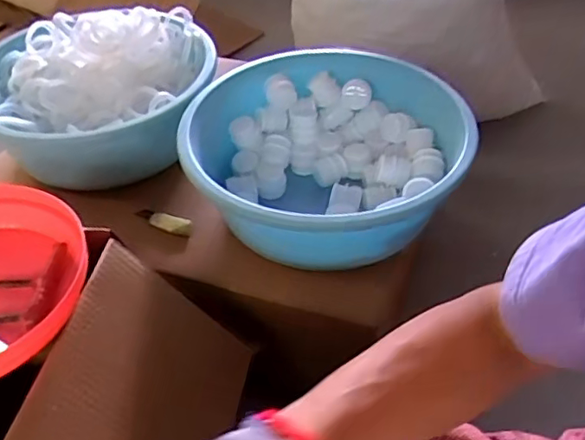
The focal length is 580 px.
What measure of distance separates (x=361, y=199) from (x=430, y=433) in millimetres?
477

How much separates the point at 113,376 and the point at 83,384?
0.04 meters

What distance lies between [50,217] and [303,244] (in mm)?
271

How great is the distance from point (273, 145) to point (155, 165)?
181 millimetres

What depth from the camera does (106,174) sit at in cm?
86.8

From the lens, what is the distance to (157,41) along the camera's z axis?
974 millimetres

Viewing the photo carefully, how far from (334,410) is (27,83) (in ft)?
2.54

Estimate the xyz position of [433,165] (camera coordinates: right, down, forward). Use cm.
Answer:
(19.6, -7.6, 80.9)

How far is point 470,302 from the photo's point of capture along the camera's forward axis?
41.1 cm

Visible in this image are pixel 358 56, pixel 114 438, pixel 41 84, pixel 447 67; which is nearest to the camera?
pixel 114 438

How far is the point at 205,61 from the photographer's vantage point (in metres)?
0.96

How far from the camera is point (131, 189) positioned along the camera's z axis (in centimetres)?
90.2

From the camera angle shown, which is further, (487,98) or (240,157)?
(487,98)

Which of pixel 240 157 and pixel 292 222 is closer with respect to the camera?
pixel 292 222

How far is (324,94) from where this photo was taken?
952 mm

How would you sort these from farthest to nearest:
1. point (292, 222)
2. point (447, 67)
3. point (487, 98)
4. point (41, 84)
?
point (487, 98) → point (447, 67) → point (41, 84) → point (292, 222)

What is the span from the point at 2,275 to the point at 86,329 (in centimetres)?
10.5

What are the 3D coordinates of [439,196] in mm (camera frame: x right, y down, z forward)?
(168, -27, 666)

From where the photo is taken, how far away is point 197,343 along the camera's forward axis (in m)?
0.66

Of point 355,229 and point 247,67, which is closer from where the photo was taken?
point 355,229

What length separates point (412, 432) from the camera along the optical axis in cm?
36.4

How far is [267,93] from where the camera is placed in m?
0.91

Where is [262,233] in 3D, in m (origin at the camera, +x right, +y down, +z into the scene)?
(-0.034, 0.015, 0.655)
